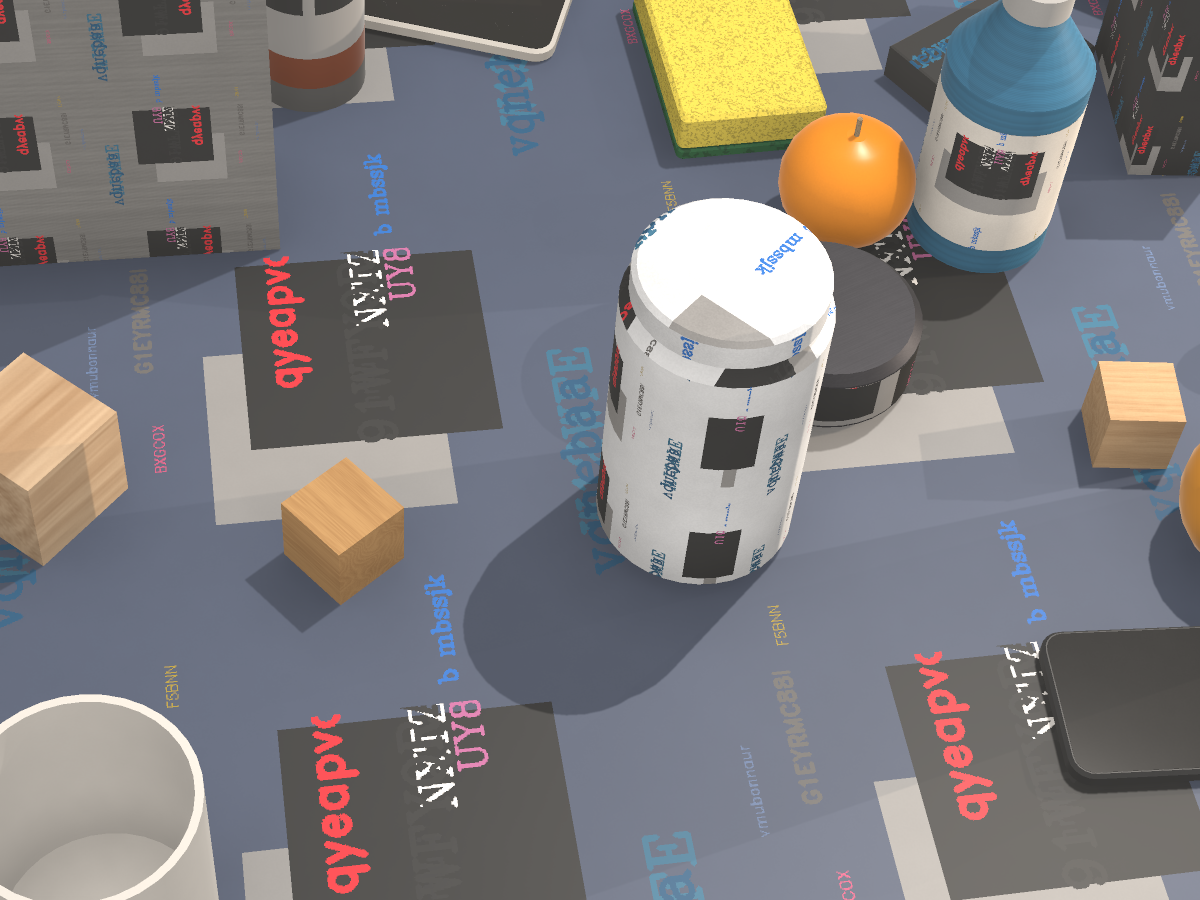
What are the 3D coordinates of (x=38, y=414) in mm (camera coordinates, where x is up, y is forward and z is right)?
(14, 920, -223)

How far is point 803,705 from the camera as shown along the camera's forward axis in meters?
0.92

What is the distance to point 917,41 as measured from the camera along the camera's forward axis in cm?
113.8

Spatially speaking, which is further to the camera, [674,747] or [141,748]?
[674,747]

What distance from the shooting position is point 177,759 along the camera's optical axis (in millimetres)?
793

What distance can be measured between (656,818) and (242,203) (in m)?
0.34

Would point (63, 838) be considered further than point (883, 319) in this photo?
No

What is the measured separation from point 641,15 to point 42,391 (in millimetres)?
379

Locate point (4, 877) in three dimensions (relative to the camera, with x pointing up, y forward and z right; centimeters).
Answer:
(-15.3, 83.1, -21.3)

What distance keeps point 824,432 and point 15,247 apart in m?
0.36

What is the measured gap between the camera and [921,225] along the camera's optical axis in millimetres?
1073

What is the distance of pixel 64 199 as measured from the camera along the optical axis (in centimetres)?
100.6

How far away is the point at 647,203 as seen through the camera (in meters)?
1.08

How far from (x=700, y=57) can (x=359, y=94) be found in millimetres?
165

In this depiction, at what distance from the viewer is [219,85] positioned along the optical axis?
0.97 meters

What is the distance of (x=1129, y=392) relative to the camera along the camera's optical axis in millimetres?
990

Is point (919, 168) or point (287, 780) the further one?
point (919, 168)

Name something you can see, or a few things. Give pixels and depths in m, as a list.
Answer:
- jar (713, 388): 0.848 m
